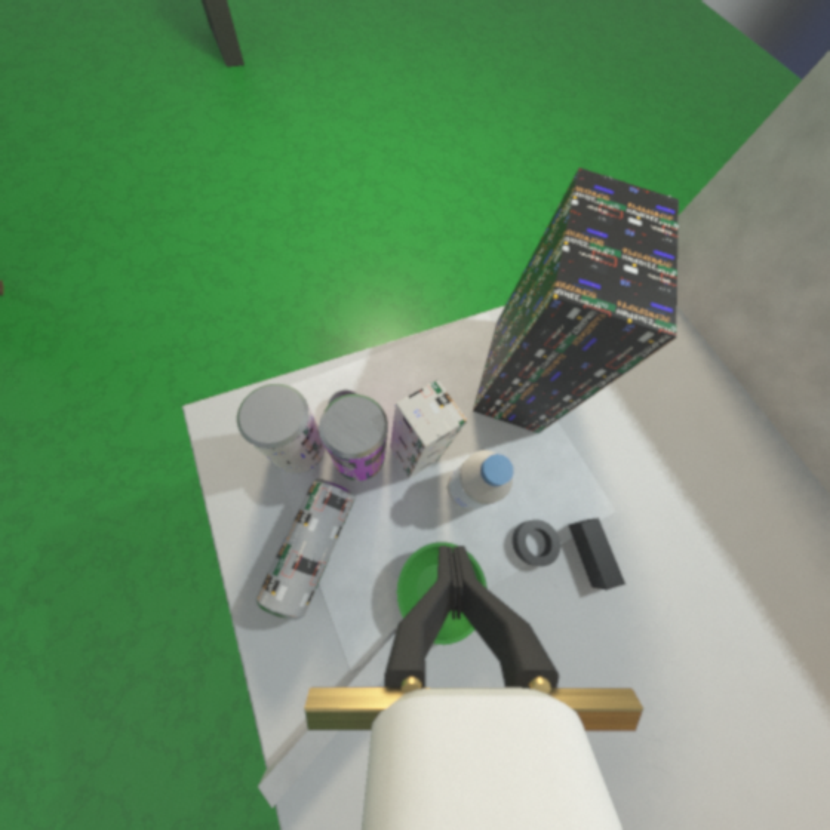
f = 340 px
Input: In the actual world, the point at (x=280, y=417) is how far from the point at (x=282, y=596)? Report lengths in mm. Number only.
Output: 172
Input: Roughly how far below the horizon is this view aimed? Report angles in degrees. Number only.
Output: 68
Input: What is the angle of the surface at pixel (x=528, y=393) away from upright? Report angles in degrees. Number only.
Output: 0
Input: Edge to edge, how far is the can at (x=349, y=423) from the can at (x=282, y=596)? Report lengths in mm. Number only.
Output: 16
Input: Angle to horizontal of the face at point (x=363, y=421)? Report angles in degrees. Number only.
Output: 0
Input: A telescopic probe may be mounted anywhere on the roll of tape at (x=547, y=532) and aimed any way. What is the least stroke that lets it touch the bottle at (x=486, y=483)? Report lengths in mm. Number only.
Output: 47
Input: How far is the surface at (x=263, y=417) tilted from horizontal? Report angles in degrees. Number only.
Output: 0
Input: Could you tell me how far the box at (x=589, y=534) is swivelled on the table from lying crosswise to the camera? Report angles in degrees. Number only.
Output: 76
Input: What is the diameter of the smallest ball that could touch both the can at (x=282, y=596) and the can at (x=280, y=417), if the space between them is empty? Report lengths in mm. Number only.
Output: 20
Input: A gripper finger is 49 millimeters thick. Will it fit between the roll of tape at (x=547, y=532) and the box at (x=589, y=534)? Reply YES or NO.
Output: NO
